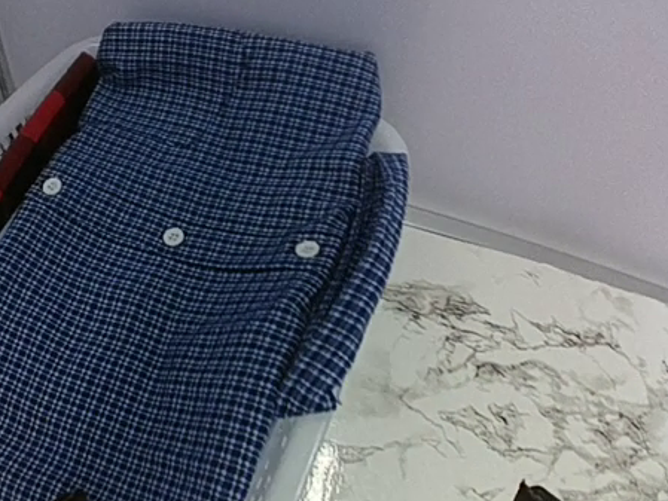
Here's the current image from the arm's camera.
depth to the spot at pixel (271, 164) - 31.6cm
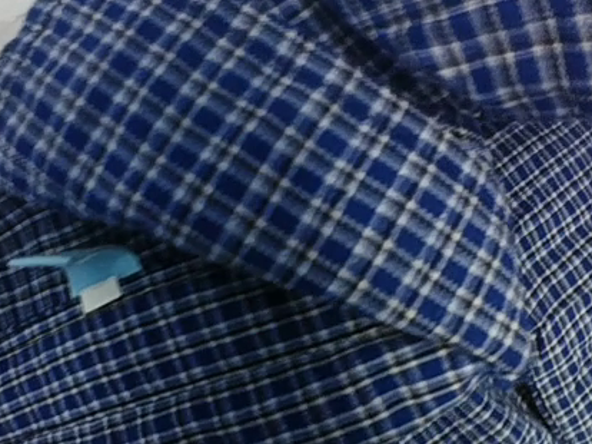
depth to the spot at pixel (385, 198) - 7.5cm
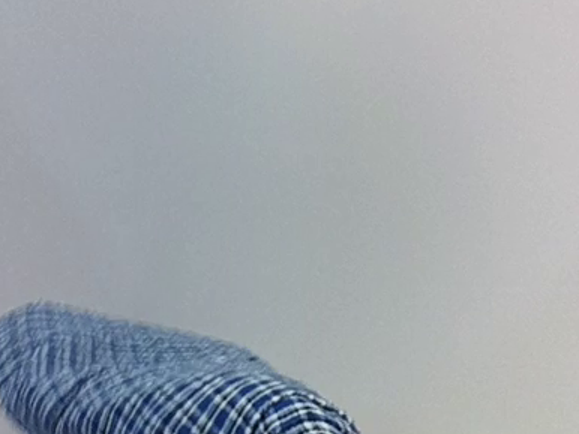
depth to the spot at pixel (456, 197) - 46.5cm
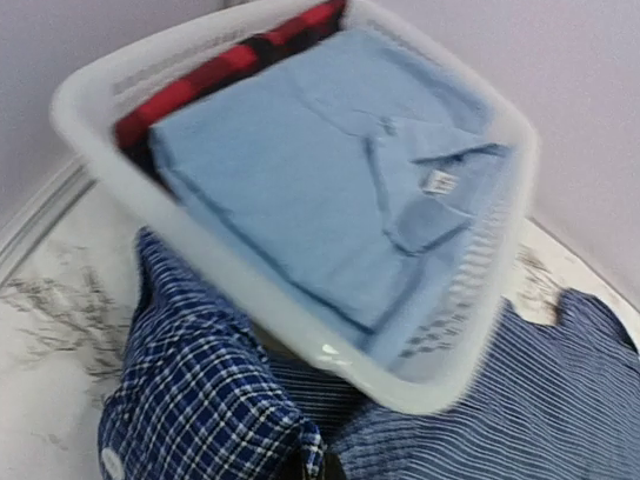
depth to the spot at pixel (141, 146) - 22.8cm
